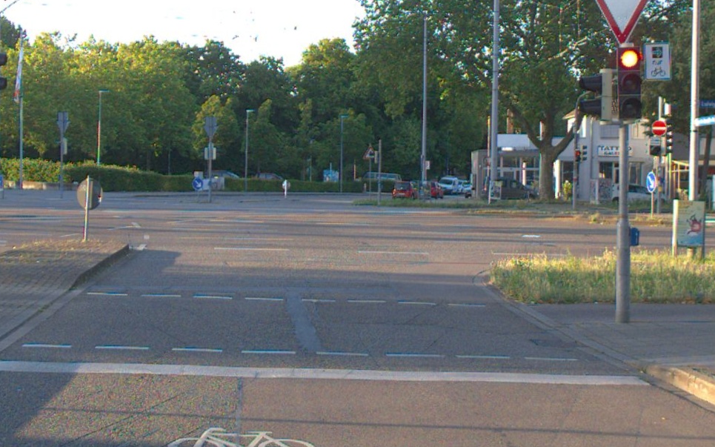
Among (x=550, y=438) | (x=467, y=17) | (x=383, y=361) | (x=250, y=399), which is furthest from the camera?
(x=467, y=17)

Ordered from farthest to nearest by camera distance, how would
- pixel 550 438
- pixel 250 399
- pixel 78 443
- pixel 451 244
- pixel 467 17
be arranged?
1. pixel 467 17
2. pixel 451 244
3. pixel 250 399
4. pixel 550 438
5. pixel 78 443

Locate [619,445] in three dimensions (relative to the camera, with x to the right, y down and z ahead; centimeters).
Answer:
(160, 130, 745)

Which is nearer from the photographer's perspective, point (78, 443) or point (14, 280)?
point (78, 443)

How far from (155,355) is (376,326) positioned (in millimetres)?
3450

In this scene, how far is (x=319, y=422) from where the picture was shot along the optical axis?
7962mm

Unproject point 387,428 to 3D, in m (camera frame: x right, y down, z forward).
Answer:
(0.19, 1.27, 7.87)

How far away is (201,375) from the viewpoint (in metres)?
9.74

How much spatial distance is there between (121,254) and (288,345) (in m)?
10.6

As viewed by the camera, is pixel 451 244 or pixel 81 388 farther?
pixel 451 244

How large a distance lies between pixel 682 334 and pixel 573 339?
1.20 m

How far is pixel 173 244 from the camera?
2590 centimetres

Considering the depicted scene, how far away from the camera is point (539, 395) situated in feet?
30.6

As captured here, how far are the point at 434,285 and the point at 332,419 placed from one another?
10.8 metres

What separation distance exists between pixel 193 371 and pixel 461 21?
183ft

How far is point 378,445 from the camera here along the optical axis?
7.29 m

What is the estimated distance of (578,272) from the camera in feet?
66.0

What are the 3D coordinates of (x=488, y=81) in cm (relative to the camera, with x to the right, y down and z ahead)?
(773, -803, 7082)

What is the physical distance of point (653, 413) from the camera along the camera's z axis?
8741mm

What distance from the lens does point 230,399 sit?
28.5 ft

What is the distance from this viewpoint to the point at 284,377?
9703 millimetres

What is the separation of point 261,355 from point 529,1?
200 feet

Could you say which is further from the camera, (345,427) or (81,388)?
(81,388)
